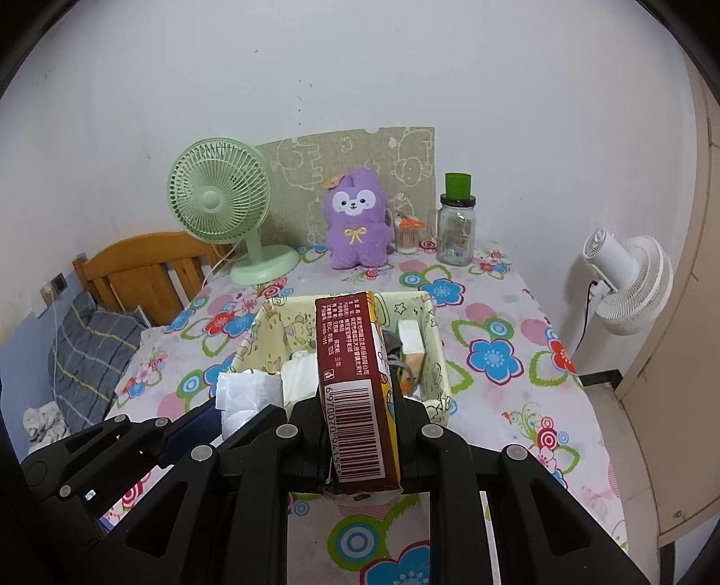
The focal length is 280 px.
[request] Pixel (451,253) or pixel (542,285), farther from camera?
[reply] I think pixel (542,285).
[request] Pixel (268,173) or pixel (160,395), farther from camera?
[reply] I think pixel (268,173).
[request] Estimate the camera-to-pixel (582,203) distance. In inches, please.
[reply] That's 21.0 inches.
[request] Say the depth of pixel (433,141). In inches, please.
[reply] Close to 20.7 inches.
